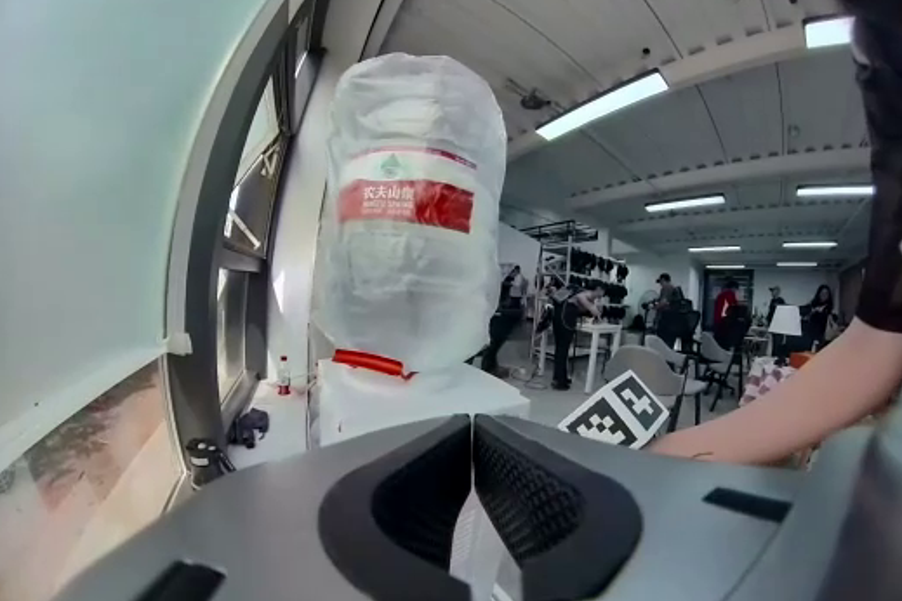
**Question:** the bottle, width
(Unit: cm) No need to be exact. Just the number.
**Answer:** 24

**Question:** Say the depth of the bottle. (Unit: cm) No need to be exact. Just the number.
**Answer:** 30

